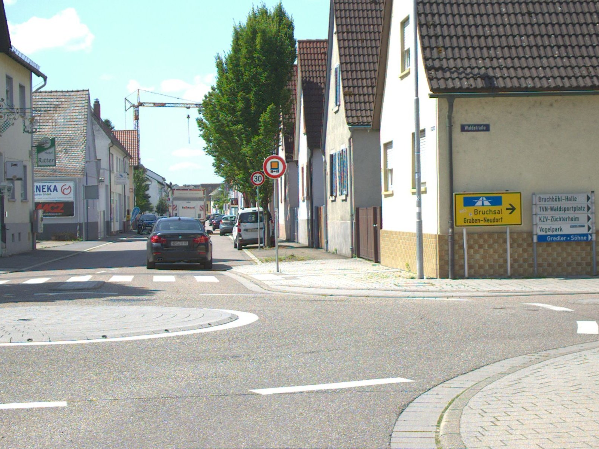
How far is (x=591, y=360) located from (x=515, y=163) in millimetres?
14307

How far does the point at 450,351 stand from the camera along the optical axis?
13.3m

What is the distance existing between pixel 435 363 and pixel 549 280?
13648 mm

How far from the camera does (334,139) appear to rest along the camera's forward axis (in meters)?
47.8

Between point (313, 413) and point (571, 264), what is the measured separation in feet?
57.7

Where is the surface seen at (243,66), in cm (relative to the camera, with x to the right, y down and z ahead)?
(-230, -648, 5279)

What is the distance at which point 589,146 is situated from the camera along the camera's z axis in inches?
1038

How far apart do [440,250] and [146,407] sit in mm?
17212

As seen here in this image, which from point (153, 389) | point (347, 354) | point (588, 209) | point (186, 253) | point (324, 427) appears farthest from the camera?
point (186, 253)

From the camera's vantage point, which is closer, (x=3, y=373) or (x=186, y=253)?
(x=3, y=373)

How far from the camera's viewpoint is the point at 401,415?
9546mm

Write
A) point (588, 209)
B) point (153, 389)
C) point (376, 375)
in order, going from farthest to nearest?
point (588, 209), point (376, 375), point (153, 389)

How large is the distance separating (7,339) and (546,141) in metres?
15.0

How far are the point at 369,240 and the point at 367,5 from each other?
8.47 meters

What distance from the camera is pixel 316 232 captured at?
56.7m

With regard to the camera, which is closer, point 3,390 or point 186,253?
point 3,390

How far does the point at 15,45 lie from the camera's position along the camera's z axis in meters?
49.5

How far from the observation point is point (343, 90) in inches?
1790

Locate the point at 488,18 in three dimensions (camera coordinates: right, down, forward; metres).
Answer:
(4.04, -4.38, 27.45)

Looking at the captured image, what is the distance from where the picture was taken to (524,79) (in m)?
26.1

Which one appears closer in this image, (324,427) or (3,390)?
(324,427)

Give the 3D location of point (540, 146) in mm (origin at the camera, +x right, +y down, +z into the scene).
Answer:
(4931, -1588, 26313)

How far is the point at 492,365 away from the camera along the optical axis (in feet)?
39.9
